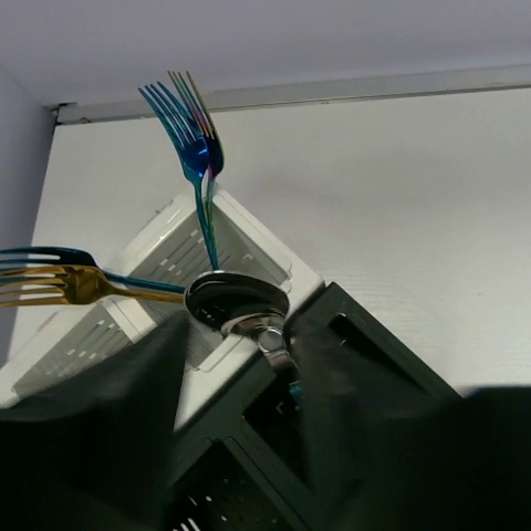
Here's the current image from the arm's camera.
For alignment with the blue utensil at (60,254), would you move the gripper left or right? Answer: Left, I think.
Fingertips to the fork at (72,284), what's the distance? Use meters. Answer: That's about 0.130 m.
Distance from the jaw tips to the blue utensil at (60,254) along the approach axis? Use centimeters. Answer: Roughly 7.7 cm ahead of the tips.
